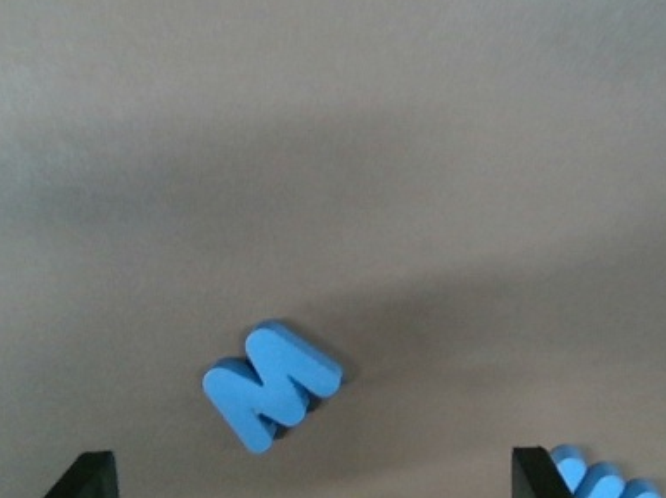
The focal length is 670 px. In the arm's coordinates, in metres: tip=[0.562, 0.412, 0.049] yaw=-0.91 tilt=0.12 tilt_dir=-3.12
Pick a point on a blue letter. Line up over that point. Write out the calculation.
Blue letter: pixel (272, 383)
Where the gripper would land: (333, 378)
Gap right in the image ≈ -0.020 m
Gap up in the image ≈ -0.002 m
Image right, in the arm's axes = (cos(yaw), sin(yaw)) = (cos(-0.91), sin(-0.91)) = (0.614, -0.790)
Image up, in the arm's axes = (-sin(yaw), cos(yaw)) = (0.790, 0.614)
Move = gap right × image right + gap up × image up = -0.020 × (0.614, -0.790) + (-0.002) × (0.790, 0.614) = (-0.014, 0.015) m
Goal = tip + move = (0.562, 0.412) + (-0.014, 0.015) = (0.548, 0.427) m
Distance to move = √((-0.014)² + 0.015²) = 0.021 m
Lined up before moving (within 0.02 m)? 0.021 ≥ 0.02, so no
